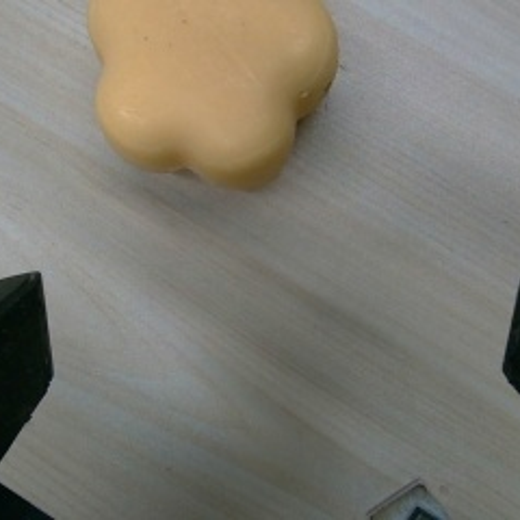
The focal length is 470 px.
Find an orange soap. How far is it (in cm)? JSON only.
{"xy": [215, 83], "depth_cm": 10.9}
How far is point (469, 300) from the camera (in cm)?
14.1
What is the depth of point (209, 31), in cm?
11.0
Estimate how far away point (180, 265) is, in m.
0.15
